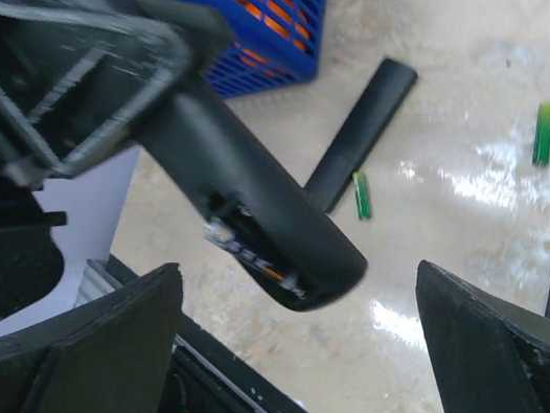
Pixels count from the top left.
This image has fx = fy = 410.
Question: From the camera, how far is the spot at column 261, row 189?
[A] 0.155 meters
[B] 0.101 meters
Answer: A

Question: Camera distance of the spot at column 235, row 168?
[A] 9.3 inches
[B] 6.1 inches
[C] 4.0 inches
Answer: B

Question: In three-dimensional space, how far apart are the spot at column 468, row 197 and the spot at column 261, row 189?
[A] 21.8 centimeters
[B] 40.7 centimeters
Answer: A

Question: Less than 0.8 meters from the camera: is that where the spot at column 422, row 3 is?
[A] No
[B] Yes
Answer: B

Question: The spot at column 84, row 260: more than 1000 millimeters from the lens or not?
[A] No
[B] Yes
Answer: A

